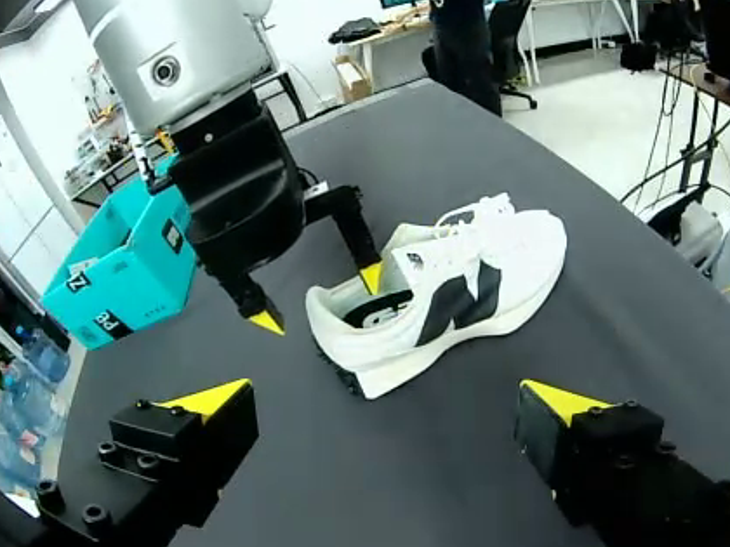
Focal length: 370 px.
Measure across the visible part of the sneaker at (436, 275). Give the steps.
Real span ≈ 12.2 cm
Edge pixels: (412, 226), (467, 338)
Span in the image = √((467 − 412)² + (338 − 226)²) = 125 px
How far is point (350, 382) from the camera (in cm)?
34.7
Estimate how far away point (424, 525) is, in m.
0.237
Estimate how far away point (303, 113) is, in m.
3.087
